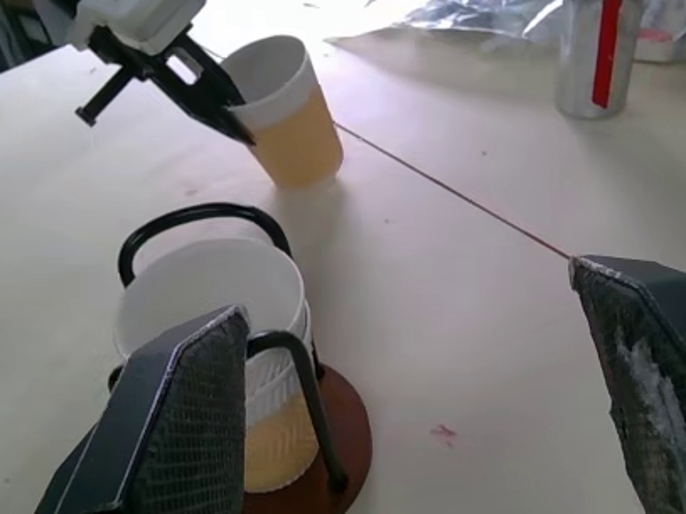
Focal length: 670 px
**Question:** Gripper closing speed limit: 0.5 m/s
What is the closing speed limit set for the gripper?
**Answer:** 0.5 m/s

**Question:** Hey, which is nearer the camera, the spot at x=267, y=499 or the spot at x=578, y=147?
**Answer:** spot at x=267, y=499

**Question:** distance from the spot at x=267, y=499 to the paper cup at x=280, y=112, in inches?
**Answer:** 9

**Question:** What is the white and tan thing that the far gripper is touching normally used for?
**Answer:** Holding drinks

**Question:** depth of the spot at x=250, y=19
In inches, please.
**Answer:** 26

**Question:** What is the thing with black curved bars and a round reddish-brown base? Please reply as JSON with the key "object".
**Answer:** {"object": "cup holder"}

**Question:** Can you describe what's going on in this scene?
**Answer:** Two robot grippers are working over a pale tabletop. The far one is at the rim of a white and tan cup, while the near one's dark jaws are open around a rack with black curved bars on a reddish-brown base. A silvery cylinder with a red stripe stands towards the back.

